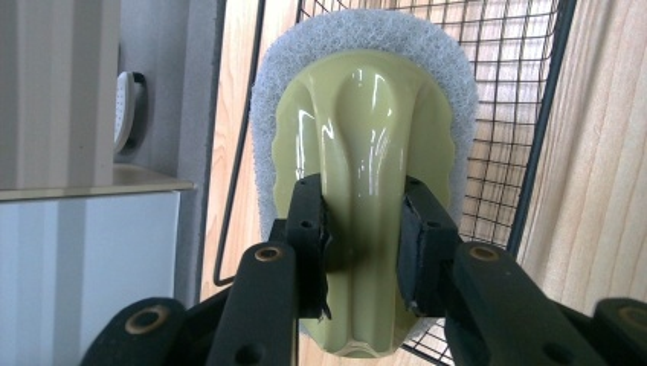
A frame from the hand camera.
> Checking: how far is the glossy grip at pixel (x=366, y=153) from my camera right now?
3.4 inches or so.
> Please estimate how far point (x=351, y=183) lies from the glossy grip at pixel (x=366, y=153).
Roughly 0.4 inches.
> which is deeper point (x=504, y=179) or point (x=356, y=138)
Point (x=504, y=179) is the farther one.
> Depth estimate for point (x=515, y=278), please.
I'd estimate 2.5 inches.
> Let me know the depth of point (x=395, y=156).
Roughly 3.4 inches from the viewpoint.
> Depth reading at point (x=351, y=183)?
Approximately 3.4 inches.
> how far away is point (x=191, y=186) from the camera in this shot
It's roughly 55.1 inches from the lens.
